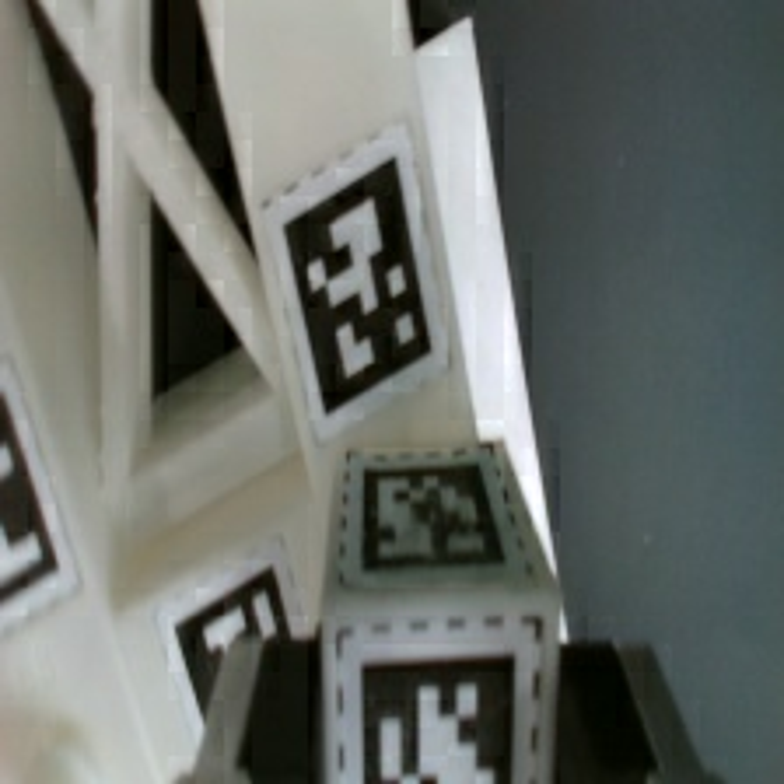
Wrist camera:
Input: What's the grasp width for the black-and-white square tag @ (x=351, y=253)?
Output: 23mm
